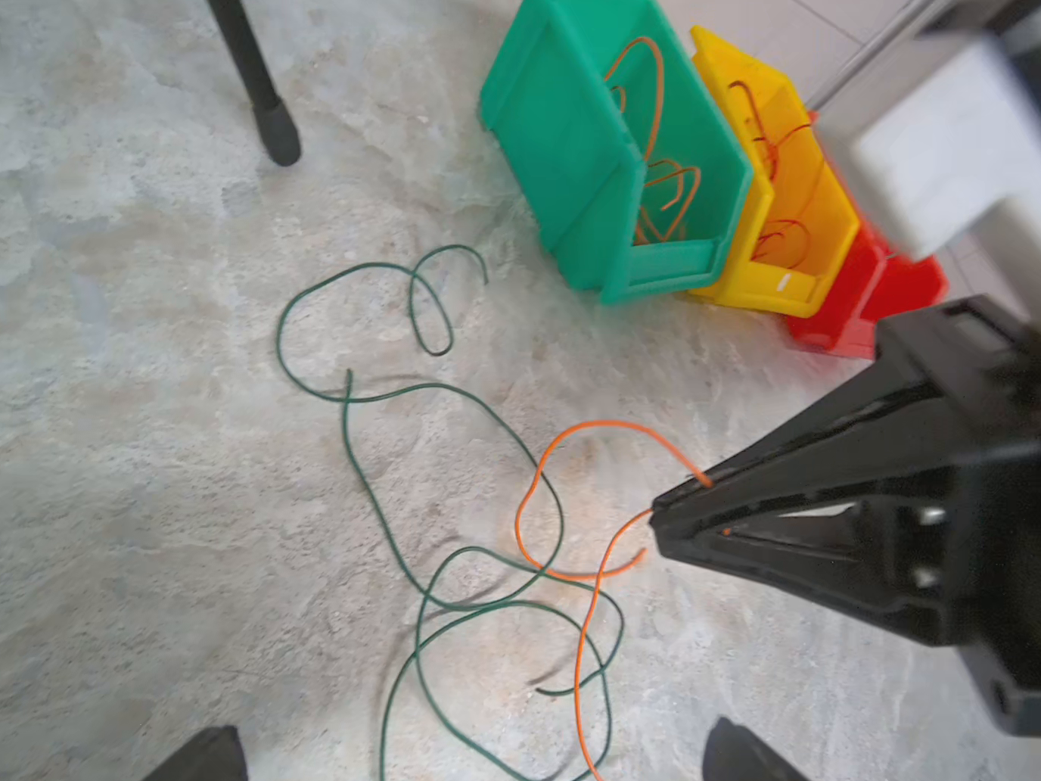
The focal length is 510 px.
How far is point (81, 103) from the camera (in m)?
0.216
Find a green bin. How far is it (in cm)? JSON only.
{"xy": [575, 144], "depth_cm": 28.3}
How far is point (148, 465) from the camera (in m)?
0.183
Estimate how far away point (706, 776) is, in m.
0.094
